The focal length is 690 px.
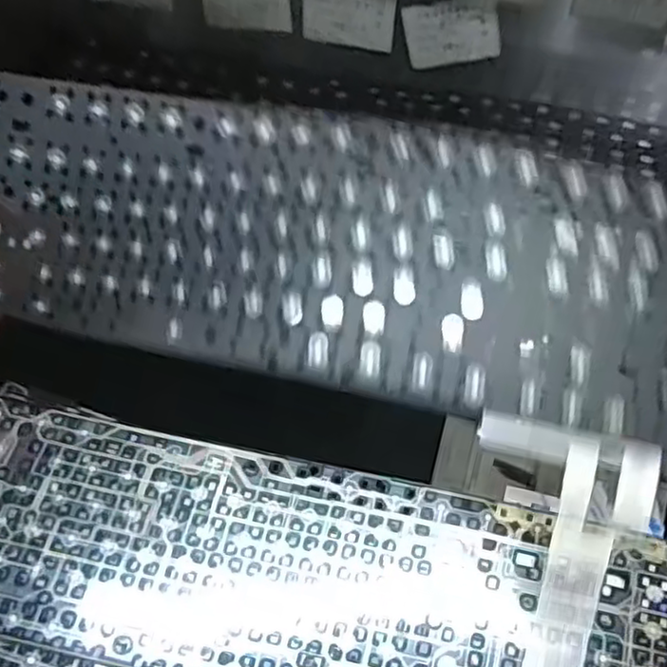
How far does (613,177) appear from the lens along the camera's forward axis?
337 mm

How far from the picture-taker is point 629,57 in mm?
528

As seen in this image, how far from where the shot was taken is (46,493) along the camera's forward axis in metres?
0.347

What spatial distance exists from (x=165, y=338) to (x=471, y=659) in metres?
0.206

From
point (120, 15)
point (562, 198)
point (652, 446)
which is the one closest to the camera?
point (652, 446)

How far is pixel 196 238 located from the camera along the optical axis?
356mm

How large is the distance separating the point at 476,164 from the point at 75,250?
19.9cm

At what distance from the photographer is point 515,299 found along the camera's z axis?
0.318 metres

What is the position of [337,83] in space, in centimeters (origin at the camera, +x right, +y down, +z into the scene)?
(0.5, -16.6, 54.7)

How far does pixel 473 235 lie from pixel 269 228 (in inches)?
3.70

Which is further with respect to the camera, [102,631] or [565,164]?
[565,164]

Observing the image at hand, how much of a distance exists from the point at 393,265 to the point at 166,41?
0.330 m

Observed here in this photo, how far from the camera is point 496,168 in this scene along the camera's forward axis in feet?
1.107

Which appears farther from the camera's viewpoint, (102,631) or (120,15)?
(120,15)

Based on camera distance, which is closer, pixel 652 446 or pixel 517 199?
pixel 652 446

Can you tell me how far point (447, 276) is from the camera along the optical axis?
0.322 meters

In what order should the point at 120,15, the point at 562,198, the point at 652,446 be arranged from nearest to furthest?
the point at 652,446 < the point at 562,198 < the point at 120,15

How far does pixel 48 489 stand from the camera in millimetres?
349

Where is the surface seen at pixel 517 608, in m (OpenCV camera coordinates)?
(0.087, 0.129, 0.303)

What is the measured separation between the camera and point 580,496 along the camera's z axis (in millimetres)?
291

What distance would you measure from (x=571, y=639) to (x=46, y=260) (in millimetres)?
317

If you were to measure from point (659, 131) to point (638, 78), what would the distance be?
4.0 cm

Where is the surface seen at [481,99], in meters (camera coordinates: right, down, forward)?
(0.105, -0.154, 0.535)
